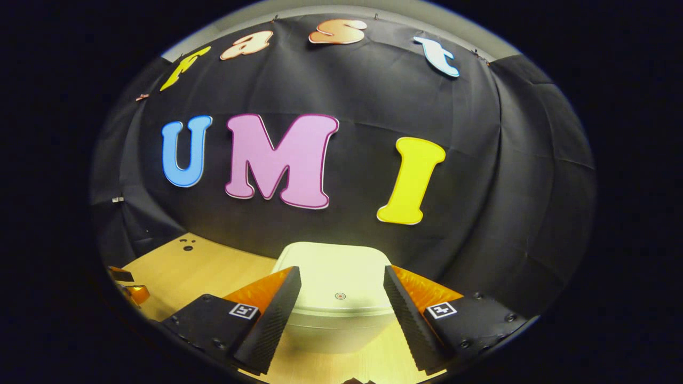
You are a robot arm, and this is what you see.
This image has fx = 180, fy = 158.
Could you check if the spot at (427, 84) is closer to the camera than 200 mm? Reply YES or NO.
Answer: NO
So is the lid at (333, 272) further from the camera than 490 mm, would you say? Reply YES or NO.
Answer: NO
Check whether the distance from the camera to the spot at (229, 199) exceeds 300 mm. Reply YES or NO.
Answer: YES
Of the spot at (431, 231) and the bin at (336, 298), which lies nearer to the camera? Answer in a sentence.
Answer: Measured from the camera, the closer of the spot at (431, 231) and the bin at (336, 298) is the bin at (336, 298).
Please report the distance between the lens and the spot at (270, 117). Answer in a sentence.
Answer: The depth at the spot at (270, 117) is 411 mm.
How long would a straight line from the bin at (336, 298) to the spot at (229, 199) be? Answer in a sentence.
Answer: A string stretched from the bin at (336, 298) to the spot at (229, 199) would measure 522 mm.
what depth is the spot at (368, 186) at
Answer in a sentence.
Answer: The spot at (368, 186) is at a depth of 485 mm.
